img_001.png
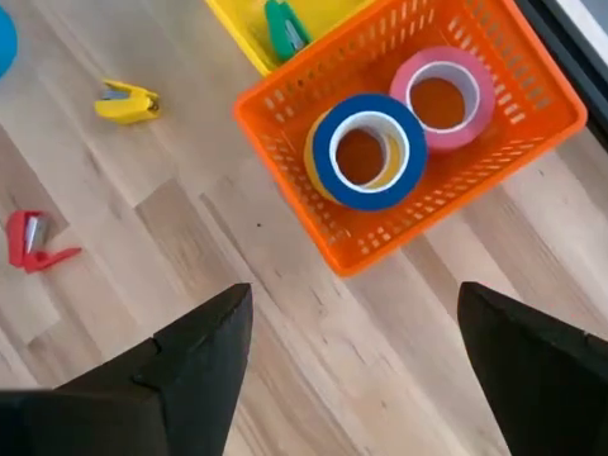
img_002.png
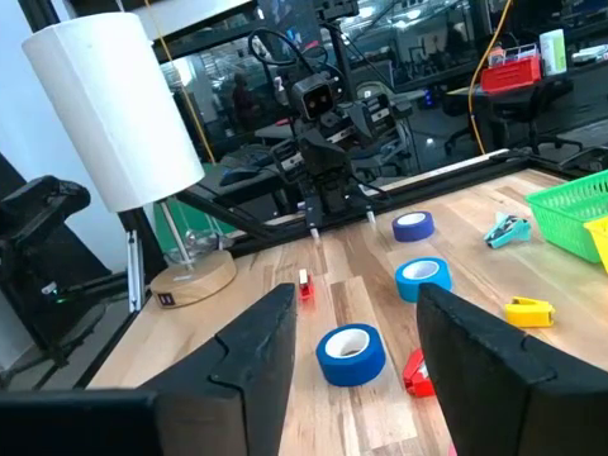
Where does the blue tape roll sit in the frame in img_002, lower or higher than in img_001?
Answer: Lower.
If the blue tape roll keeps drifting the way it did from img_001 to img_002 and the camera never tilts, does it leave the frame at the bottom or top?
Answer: Bottom.
